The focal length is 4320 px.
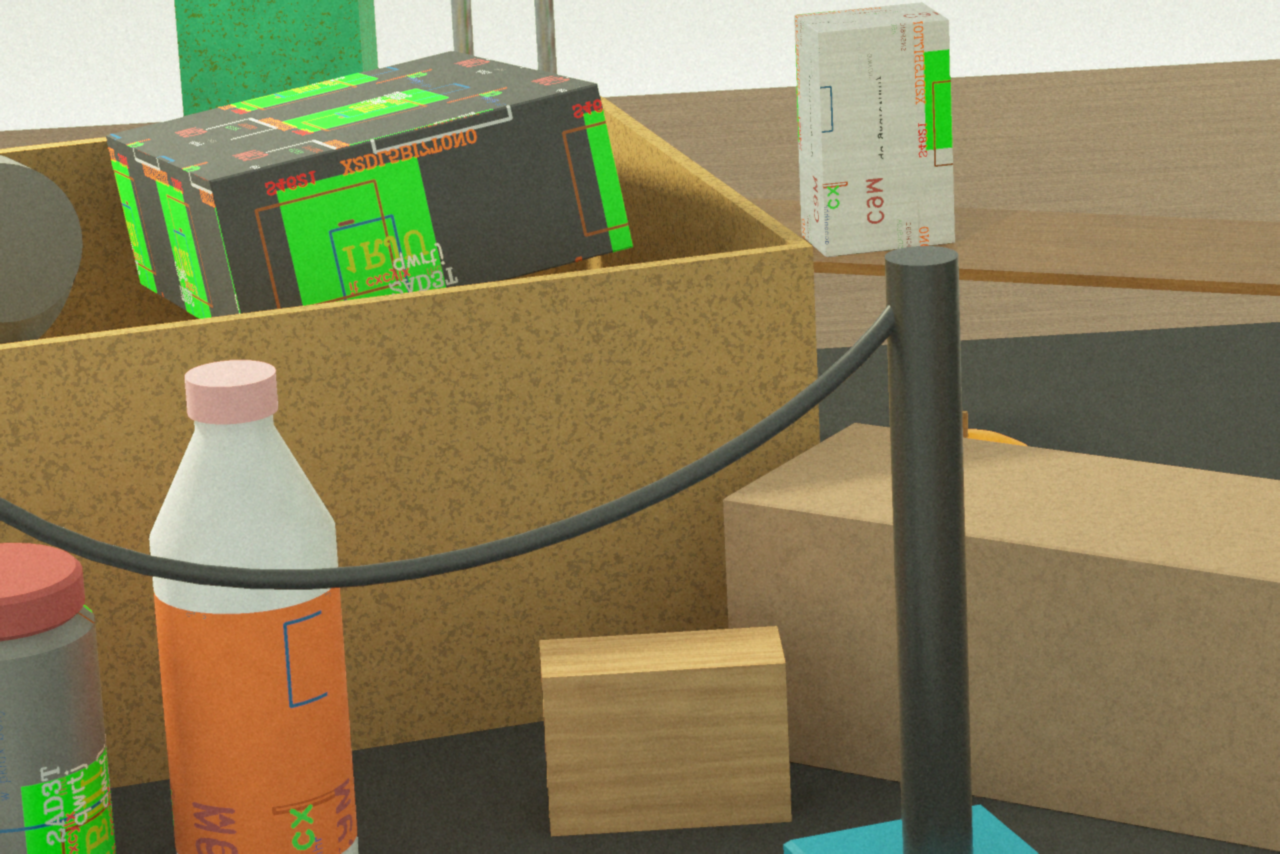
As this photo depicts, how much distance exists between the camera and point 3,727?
1.42 metres

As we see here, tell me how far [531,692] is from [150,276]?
279 mm

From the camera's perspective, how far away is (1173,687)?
57.90 inches

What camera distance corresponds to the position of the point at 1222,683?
4.791 feet

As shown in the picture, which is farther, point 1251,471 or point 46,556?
point 1251,471

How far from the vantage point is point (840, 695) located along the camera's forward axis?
154.4 cm

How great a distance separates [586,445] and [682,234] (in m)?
0.17

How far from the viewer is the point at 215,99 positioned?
3.80 m

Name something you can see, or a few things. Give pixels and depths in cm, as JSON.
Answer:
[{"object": "bottle", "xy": [251, 645], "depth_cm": 142.7}, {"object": "box", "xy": [371, 187], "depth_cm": 159.5}]

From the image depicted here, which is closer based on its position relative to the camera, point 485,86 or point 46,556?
point 46,556

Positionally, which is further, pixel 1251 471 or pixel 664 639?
pixel 1251 471

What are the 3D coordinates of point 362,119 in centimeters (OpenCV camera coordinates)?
(-10.7, -11.8, 165.9)

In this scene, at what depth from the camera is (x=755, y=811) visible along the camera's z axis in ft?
4.96

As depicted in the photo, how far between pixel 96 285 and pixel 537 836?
421mm

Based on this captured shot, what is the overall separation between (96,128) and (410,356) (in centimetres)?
468.5

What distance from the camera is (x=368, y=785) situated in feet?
5.13

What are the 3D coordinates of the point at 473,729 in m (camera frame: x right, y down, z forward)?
(-0.062, 0.113, 1.609)

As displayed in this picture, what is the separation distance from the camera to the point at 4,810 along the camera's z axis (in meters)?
1.43
